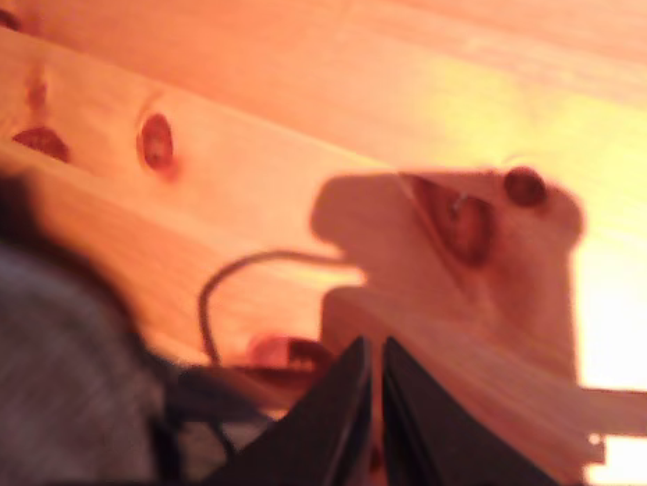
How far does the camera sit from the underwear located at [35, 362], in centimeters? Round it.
26 centimeters
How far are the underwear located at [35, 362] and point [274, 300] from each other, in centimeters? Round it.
10 centimeters
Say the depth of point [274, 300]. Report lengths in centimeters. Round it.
25 centimeters
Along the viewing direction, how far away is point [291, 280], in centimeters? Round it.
24 centimeters
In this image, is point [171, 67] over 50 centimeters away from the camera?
nope
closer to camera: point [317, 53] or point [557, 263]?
point [557, 263]
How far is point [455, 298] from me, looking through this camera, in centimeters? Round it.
22 centimeters
